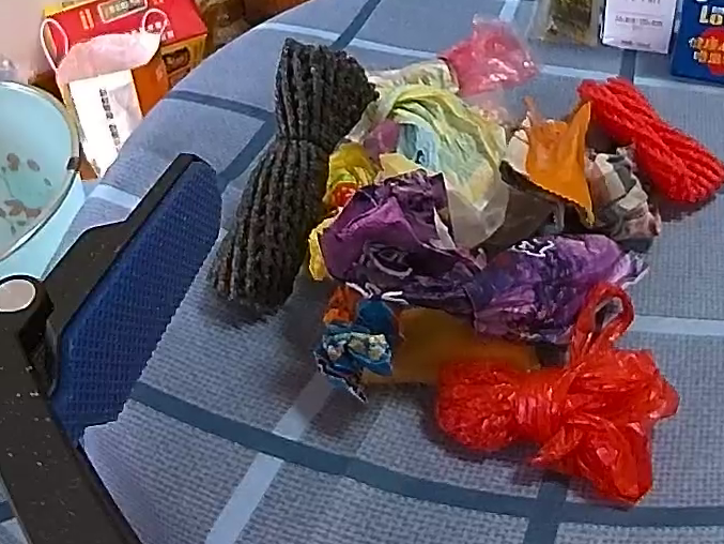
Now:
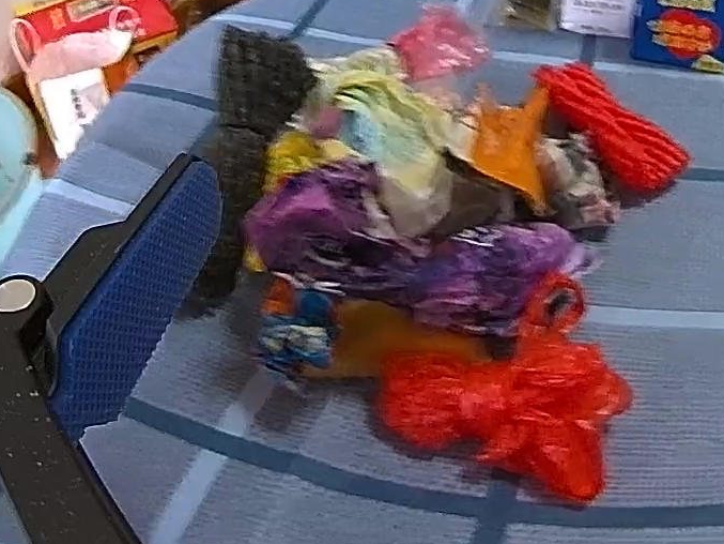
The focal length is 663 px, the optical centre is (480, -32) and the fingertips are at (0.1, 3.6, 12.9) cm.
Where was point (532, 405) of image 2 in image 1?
[586, 409]
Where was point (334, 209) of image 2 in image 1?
[405, 222]
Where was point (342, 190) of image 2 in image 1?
[410, 203]
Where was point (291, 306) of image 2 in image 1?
[350, 314]
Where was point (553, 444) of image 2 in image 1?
[604, 447]
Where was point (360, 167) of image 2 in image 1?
[428, 181]
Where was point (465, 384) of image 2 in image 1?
[521, 390]
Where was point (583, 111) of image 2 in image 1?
[626, 126]
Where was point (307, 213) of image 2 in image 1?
[380, 226]
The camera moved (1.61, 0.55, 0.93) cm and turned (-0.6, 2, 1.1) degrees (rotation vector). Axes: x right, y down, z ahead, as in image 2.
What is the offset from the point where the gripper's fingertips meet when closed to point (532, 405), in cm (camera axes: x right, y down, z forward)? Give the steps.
In image 1: (586, 409)
Lens distortion: too large to triangulate
Depth ≈ 19.0 cm
Right of the camera ≈ 1.8 cm
Down from the camera ≈ 14.9 cm
From the fingertips = (right, down, depth) - fingertips = (1.8, 14.9, 19.0) - (0.1, 3.6, 12.9) = (1.7, 11.3, 6.1) cm
If I closed now, would that point be between the fingertips? no
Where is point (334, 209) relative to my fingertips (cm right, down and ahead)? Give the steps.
In image 1: (405, 222)
Lens distortion: too large to triangulate
Depth ≈ 19.6 cm
Right of the camera ≈ -4.6 cm
Down from the camera ≈ 7.6 cm
From the fingertips = (right, down, depth) - fingertips = (-4.6, 7.6, 19.6) - (0.1, 3.6, 12.9) = (-4.7, 4.0, 6.7) cm
If I closed now, would that point be between the fingertips? no
